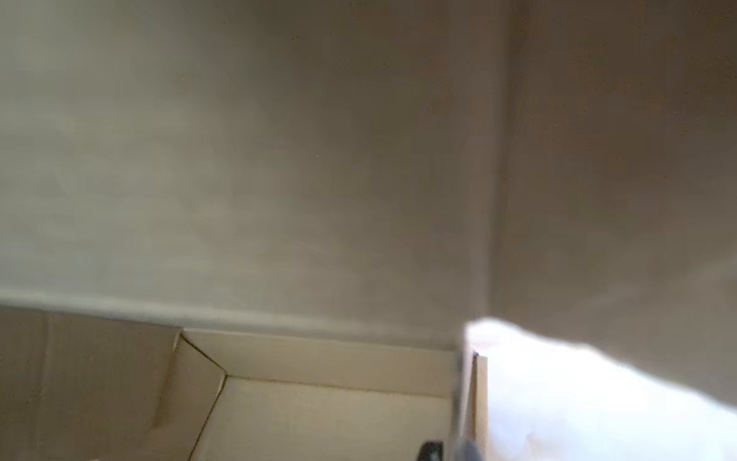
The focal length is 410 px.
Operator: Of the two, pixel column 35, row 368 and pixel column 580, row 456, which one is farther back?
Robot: pixel column 580, row 456
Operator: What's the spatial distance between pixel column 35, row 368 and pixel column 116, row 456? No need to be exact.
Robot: 0.06 m
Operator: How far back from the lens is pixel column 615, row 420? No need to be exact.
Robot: 0.20 m
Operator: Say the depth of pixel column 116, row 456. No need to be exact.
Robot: 0.19 m
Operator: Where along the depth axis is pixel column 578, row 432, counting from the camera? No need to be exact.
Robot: 0.20 m
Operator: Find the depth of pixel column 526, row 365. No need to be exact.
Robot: 0.22 m
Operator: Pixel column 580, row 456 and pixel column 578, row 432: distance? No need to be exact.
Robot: 0.01 m
